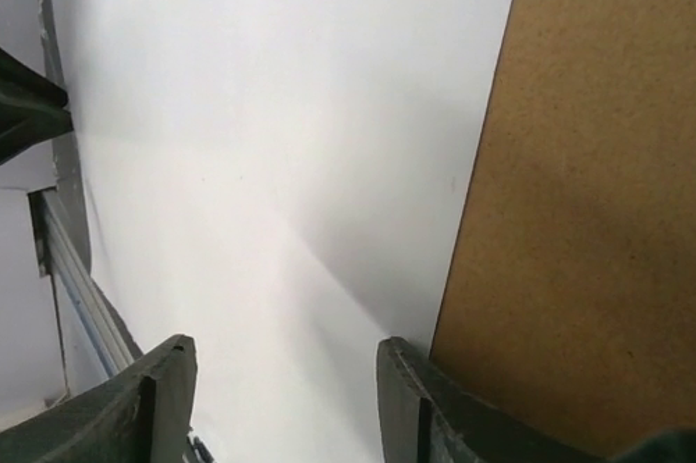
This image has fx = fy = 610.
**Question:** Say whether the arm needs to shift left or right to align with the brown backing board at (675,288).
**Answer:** right

